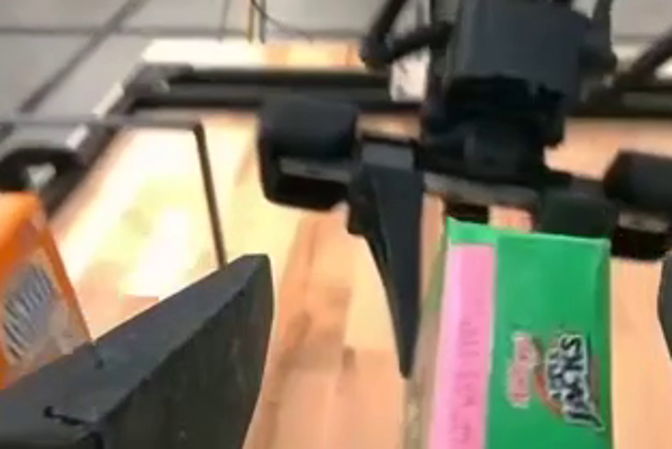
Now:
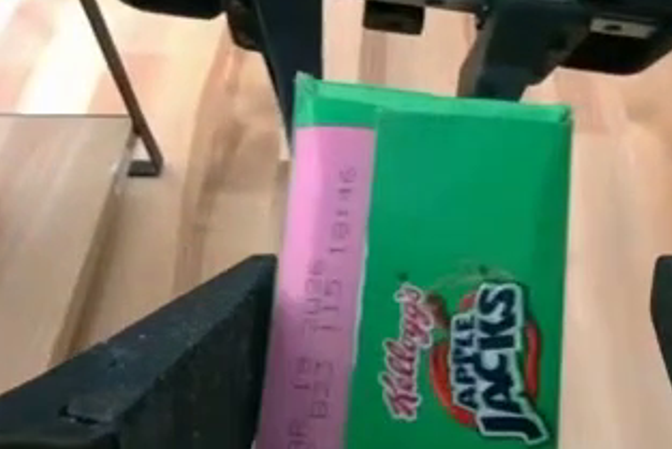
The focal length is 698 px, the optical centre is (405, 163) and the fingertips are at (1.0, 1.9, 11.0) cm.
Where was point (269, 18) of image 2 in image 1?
[385, 208]
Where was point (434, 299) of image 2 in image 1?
[535, 341]
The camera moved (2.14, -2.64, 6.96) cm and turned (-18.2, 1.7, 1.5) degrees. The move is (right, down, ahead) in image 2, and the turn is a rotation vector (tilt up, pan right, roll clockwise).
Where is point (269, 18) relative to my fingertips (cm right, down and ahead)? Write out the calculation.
Match in image 1: (385, 208)
Lens distortion: small
Corrected for the turn = (385, 208) rotated by (18.2, -1.7, -1.5) degrees = (361, -17)
Shift in x = 361 - 269 = 92 px
Pixels from centre = 361 - 405 = -44 px
Depth = (focal length * move right - pixels from centre * move ahead) / shift = (698 * 2.14 - (-44) * 6.96) / 92 = (1493.72 - (-306.24)) / 92 = 1799.96 / 92 = 19.6 cm
Right of the camera = (x - centre x) * depth / focal length = (269 - 405) * 19.6 / 698 = -3.8 cm
Down from the camera = (y - centre y) * depth / focal length = (18 - 163) * 19.6 / 698 = -4.1 cm
Offset = (right, down, depth) - fingertips = (-3.8, -4.1, 19.6) - (1.0, 1.9, 11.0) = (-4.8, -6.0, 8.6) cm
Between the fingers? no
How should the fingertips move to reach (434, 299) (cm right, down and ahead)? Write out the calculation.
Match in image 1: (535, 341)
Lens distortion: small
Corrected for the turn = (535, 341) rotated by (18.2, -1.7, -1.5) degrees = (512, 112)
Shift in y = 112 - 299 = -187 px
Pixels from centre = 112 - 163 = -51 px
Depth = (focal length * move down - pixels from centre * move ahead) / shift = (698 * (-2.64) - (-51) * 6.96) / (-187) = (-1842.72 - (-354.96)) / (-187) = -1487.76 / (-187) = 8.0 cm
Right of the camera = (x - centre x) * depth / focal length = (434 - 405) * 8.0 / 698 = 0.3 cm
Down from the camera = (y - centre y) * depth / focal length = (299 - 163) * 8.0 / 698 = 1.6 cm
Offset = (right, down, depth) - fingertips = (0.3, 1.6, 8.0) - (1.0, 1.9, 11.0) = (-0.7, -0.3, -3.0) cm
Between the fingers? maybe
